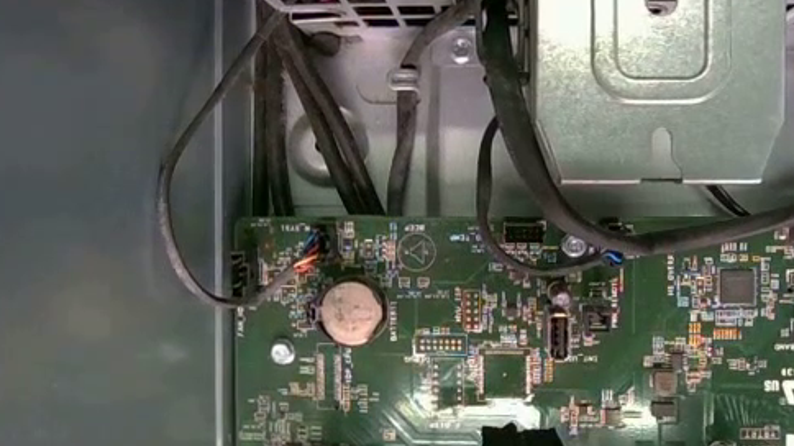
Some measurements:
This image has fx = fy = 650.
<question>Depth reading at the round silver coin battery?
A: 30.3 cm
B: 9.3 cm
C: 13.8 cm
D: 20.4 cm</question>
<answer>D</answer>
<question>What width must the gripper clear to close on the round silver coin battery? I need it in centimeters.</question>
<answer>2.1 cm</answer>
